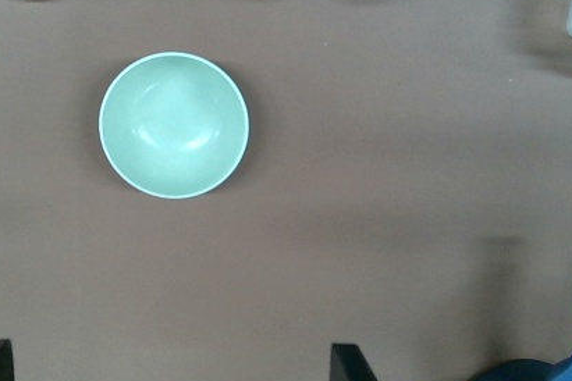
Q1. would the green bowl near <173, 124> be more than 80 millimetres across
A: No
B: Yes
A1. B

